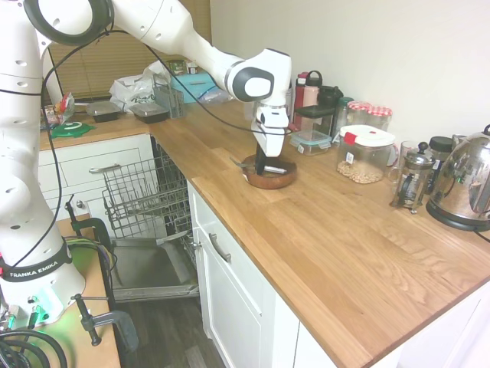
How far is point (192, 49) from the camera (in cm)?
71.7
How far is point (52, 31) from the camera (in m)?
0.454
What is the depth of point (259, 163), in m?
0.897
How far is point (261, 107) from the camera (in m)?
0.788
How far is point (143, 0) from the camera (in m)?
0.531
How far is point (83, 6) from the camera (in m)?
0.453
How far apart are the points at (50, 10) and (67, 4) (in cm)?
2.5
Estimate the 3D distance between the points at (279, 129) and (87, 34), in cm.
46.5
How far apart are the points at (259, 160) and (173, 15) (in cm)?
44.7
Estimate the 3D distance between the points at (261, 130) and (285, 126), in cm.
9.5
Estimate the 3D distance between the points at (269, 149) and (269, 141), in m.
0.021
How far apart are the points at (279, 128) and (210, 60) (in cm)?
24.8
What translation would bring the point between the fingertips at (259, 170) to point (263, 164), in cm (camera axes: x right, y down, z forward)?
1.3, -1.7, -2.4
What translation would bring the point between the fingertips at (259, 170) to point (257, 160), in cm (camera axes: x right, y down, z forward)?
-0.6, -2.9, -2.3
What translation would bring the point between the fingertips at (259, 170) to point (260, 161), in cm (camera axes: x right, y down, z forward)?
0.3, -2.6, -3.4
